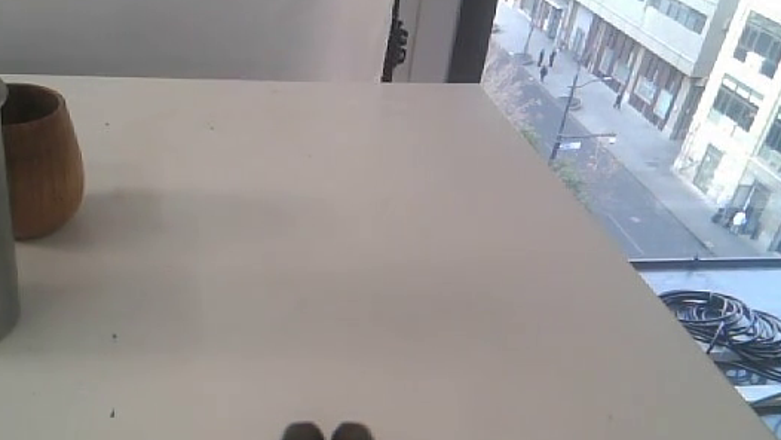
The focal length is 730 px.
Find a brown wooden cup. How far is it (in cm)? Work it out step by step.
Pixel: (42, 152)
Opposite edges: (35, 85), (51, 230)
Size in pixels = √((51 - 35)² + (230 - 85)²) = 146 px
Real size ≈ 9.3 cm
Depth = focal length × real size / size in pixels = 730 × 9.3 / 146 = 46.5 cm
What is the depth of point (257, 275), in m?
0.48
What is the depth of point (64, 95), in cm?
70.6
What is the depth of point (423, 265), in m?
0.51
